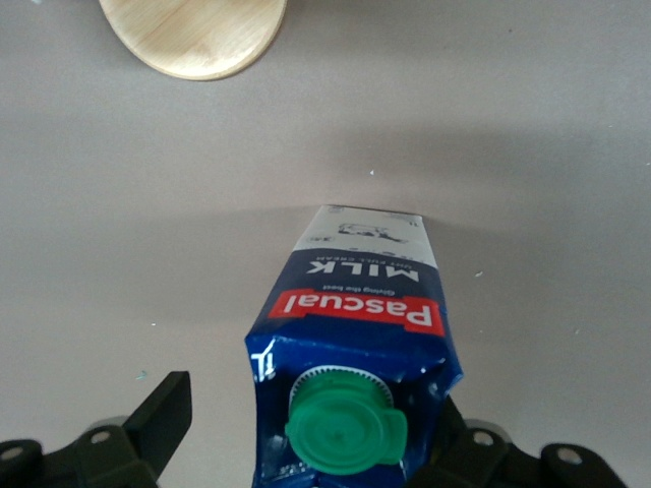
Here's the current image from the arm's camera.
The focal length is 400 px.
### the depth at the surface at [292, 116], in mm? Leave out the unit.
278

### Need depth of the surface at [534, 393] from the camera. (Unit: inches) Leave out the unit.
13.3

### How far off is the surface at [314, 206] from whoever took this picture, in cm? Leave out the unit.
29.8

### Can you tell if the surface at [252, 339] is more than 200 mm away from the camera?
no

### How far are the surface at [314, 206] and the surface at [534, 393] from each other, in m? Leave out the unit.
0.249

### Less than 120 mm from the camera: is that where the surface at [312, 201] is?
no

